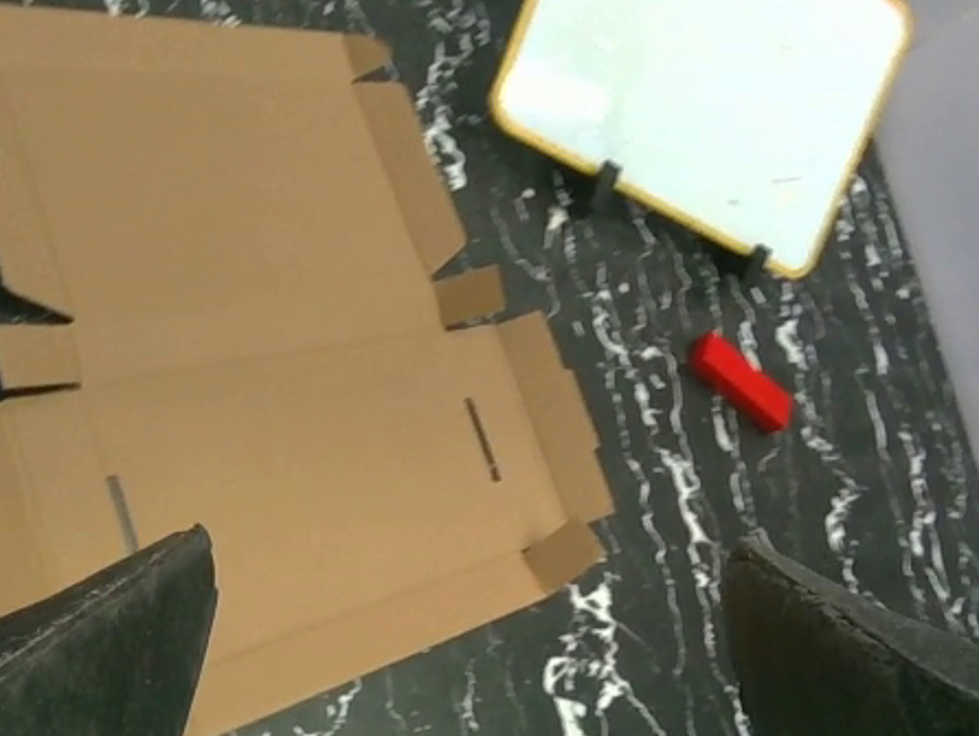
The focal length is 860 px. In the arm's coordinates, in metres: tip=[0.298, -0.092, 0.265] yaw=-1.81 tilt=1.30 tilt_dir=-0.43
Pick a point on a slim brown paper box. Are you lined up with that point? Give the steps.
Slim brown paper box: pixel (229, 207)
Spot straight below the gripper: (122, 683)
Gap right in the picture ≈ 0.017 m
Gap up in the picture ≈ 0.235 m
Picture right, in the arm's axes = (cos(yaw), sin(yaw)) = (cos(-1.81), sin(-1.81)) = (-0.237, -0.972)
Picture up, in the arm's axes = (-sin(yaw), cos(yaw)) = (0.972, -0.237)
Move = gap right · picture right + gap up · picture up = 0.017 · (-0.237, -0.972) + 0.235 · (0.972, -0.237) = (0.224, -0.072) m
Target = tip + move = (0.298, -0.092) + (0.224, -0.072) = (0.522, -0.164) m
Length of the move = √(0.224² + (-0.072)²) = 0.235 m
Lined up (within 0.02 m)? 0.235 ≥ 0.02, so no
